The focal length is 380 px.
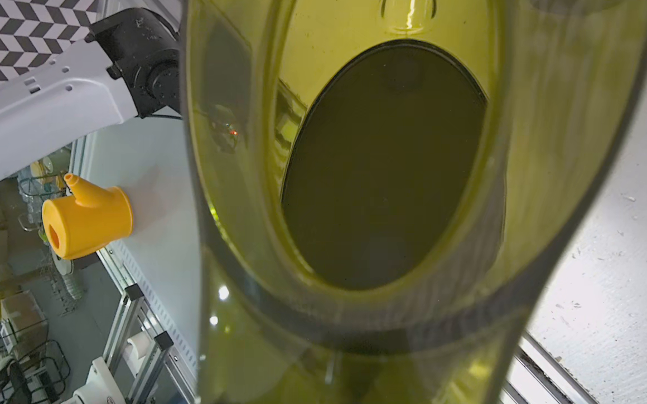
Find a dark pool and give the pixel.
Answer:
(381, 162)

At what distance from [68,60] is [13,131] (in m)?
0.071

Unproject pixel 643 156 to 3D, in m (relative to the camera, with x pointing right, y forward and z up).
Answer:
(0.199, 0.273, 0.028)

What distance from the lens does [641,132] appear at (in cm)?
27.1

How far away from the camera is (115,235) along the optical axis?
0.578 m

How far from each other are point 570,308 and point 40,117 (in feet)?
1.414

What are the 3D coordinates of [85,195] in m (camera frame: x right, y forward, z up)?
(-0.370, 0.530, 0.008)

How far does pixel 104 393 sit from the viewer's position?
2.394 ft

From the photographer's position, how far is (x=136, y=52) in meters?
0.296

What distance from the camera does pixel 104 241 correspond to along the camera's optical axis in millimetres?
565

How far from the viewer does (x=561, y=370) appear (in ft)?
1.063

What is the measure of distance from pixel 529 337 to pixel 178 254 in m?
0.443

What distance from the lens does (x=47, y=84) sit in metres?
0.270

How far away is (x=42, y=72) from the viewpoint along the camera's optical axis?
0.904ft

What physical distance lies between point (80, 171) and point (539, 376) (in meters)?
0.747
